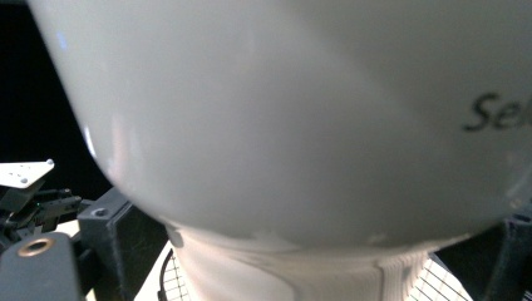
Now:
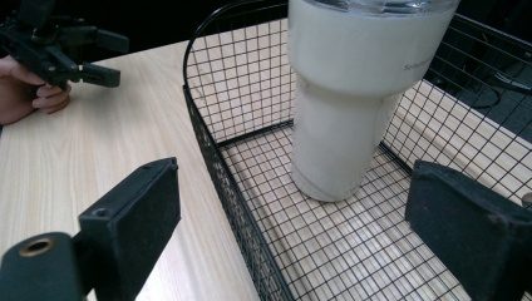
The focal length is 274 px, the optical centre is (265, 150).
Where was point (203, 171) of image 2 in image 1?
out of view
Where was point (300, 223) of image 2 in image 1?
out of view
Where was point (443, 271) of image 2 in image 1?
out of view
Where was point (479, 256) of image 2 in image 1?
on the gripper
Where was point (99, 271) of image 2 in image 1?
on the gripper
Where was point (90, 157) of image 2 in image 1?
out of view
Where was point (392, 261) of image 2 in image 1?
out of view
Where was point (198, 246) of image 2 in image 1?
out of view
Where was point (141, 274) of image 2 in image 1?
on the gripper
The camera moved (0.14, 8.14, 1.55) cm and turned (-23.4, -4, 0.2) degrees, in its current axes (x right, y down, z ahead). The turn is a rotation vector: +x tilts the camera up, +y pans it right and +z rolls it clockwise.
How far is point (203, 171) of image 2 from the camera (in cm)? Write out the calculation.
Same point in image 1: out of view, so can't triangulate
Depth ≈ 32.0 cm
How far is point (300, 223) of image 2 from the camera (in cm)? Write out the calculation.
Same point in image 1: out of view, so can't triangulate
Depth ≈ 27.1 cm
